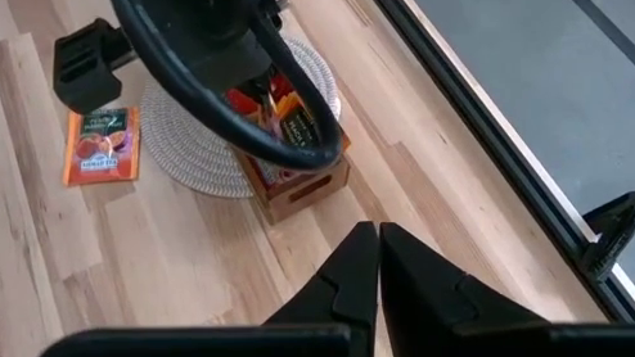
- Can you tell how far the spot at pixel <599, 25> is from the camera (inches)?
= 61.0
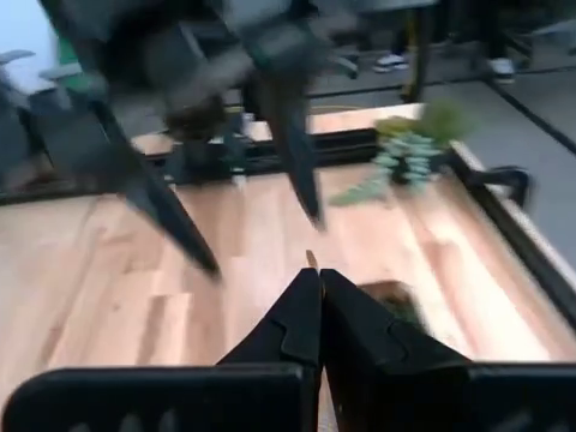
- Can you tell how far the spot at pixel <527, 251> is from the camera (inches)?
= 16.6
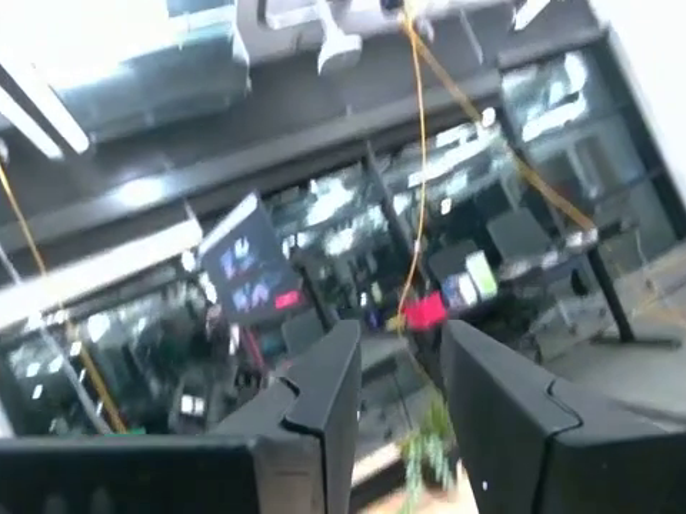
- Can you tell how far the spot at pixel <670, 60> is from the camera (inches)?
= 166.0
